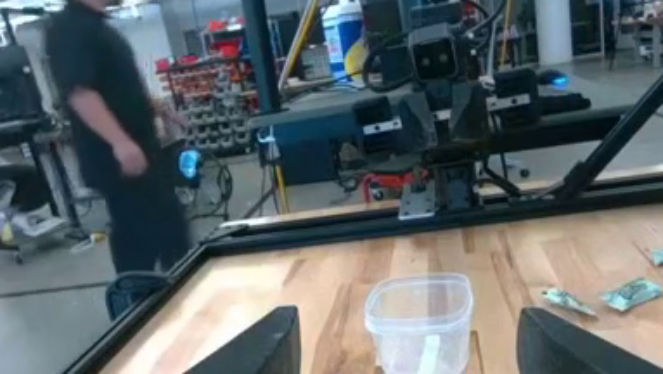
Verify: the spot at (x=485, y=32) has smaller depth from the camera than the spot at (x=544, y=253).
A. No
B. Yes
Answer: A
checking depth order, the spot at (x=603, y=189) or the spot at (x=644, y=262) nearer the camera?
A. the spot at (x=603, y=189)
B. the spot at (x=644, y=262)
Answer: B
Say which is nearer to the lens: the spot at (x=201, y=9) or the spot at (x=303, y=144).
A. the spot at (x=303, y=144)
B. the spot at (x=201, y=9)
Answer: A
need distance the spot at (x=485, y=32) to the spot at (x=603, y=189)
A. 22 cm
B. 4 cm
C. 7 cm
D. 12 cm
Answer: A
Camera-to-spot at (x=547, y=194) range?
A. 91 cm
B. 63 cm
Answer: B
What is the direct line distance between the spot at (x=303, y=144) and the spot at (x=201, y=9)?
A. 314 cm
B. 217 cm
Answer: A
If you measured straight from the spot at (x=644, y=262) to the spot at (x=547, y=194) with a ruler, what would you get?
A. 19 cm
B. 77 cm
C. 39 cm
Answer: A
